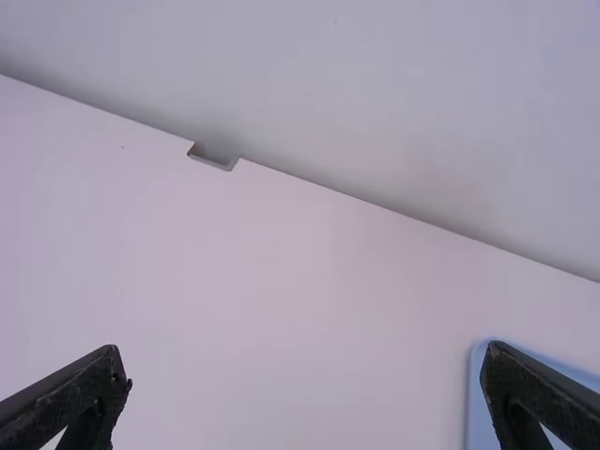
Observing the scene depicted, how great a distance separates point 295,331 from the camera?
1.214ft

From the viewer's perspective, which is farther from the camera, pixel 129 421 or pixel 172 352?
pixel 172 352

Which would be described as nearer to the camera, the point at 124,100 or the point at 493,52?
the point at 493,52

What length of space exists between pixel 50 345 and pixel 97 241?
11.3 centimetres

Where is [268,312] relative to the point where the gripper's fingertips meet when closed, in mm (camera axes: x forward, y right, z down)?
(282, -34, 50)

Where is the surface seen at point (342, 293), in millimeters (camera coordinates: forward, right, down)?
(405, 46, 71)

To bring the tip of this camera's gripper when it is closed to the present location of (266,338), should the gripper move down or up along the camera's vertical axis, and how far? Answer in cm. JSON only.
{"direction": "down", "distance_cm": 7.2}

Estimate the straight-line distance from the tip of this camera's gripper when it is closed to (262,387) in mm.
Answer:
263

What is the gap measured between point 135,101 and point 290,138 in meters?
0.23

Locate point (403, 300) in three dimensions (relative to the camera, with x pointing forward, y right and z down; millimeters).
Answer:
(413, 115, 80)

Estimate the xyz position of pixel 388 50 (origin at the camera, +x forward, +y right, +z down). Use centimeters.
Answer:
(36.6, 8.8, -18.0)

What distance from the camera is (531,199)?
441 mm

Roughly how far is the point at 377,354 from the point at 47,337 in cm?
30.8

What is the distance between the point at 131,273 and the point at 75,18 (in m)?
0.33

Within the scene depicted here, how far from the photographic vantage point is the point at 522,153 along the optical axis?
403mm

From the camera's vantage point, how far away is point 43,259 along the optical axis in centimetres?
36.8

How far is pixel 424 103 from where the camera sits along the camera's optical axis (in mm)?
396

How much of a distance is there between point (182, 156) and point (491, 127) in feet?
1.23

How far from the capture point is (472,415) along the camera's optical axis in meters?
0.34

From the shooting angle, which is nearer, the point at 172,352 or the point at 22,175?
the point at 172,352

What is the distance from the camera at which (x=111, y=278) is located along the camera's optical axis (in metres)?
0.37

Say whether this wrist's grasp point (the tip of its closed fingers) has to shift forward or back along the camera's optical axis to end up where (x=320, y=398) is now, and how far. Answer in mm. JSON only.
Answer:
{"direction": "forward", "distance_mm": 240}

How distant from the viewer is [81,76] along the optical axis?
515 mm

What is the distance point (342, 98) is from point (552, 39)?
20.1cm

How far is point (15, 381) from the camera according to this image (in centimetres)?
30.1

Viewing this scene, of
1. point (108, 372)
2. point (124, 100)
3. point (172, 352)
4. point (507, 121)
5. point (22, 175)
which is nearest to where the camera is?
point (108, 372)

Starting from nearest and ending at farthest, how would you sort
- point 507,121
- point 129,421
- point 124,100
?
point 129,421
point 507,121
point 124,100
